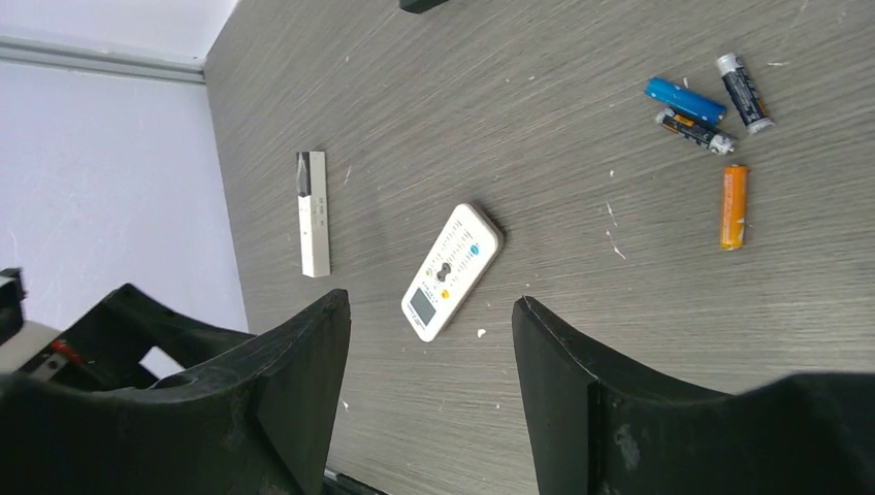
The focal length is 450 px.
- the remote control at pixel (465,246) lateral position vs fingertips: Right 23 mm
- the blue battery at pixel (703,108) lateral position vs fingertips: Right 139 mm
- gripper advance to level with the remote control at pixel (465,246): 141 mm
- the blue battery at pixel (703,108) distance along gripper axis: 120 mm
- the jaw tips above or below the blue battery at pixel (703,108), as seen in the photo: Below
